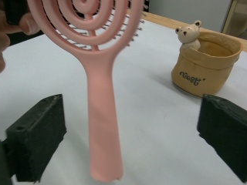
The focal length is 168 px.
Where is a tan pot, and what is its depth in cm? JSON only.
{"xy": [205, 63], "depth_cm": 22.1}
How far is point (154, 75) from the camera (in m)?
0.317
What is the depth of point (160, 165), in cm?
19.6
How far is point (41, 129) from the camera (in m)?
0.069
